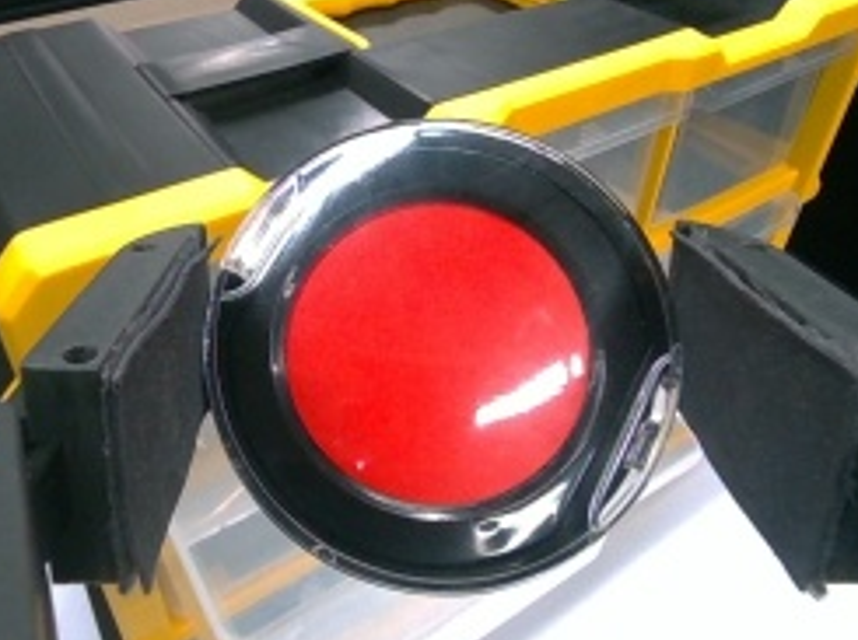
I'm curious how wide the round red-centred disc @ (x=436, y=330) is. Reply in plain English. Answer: The round red-centred disc @ (x=436, y=330) has a width of 3.3 cm.
